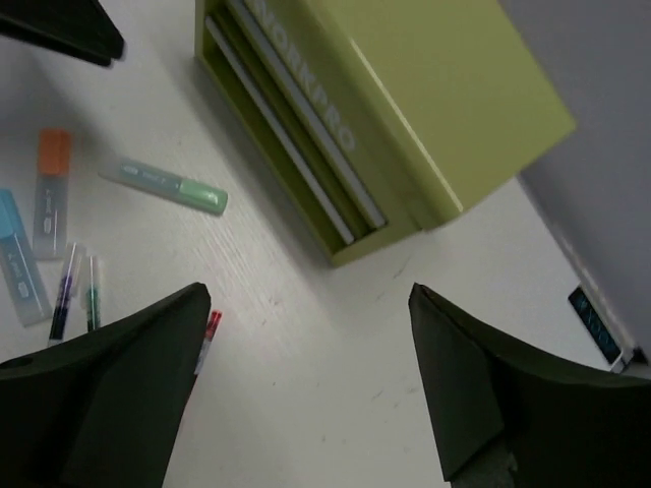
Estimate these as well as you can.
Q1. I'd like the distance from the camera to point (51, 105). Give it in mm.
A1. I'd estimate 369 millimeters.

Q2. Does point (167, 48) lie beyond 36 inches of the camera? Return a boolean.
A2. false

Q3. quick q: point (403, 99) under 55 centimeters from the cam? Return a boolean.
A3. true

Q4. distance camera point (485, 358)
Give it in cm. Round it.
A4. Looks like 8 centimeters.

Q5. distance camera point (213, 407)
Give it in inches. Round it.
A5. Looks like 14 inches.

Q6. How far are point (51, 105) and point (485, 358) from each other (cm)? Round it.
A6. Approximately 44 centimeters.

